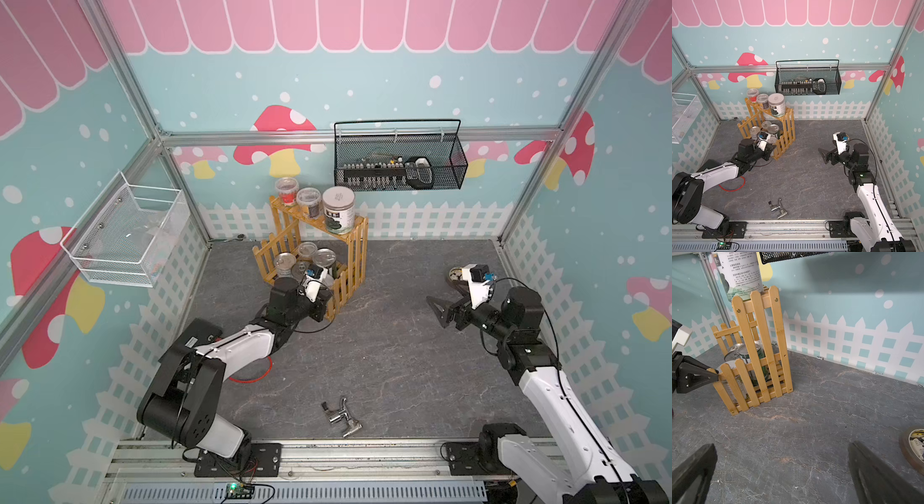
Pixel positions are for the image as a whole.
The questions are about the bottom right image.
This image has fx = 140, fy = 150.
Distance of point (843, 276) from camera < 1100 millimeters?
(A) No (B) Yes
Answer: B
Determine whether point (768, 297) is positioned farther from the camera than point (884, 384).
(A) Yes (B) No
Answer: B
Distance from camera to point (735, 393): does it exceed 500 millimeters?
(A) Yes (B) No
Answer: B
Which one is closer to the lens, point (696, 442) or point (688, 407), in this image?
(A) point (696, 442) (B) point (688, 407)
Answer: A
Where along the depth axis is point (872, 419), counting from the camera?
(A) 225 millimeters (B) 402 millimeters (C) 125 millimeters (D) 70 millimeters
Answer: B
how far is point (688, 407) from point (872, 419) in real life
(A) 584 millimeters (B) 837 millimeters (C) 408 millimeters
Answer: A
